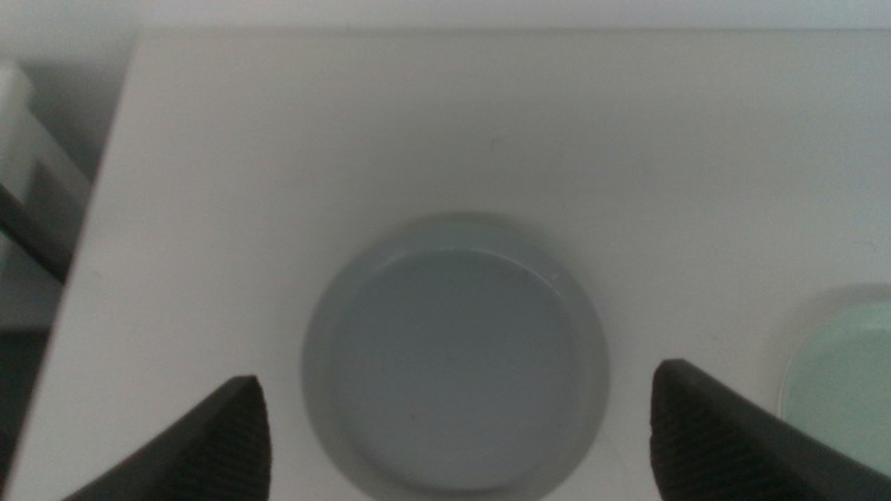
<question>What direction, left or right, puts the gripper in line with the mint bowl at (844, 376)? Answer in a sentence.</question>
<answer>In the photo, the mint bowl at (844, 376) is found to the right of the gripper.</answer>
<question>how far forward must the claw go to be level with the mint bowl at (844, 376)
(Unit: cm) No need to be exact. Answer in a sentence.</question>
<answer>Moving straight along its axis, the tool tip reaches the level of the mint bowl at (844, 376) after 23 centimetres.</answer>
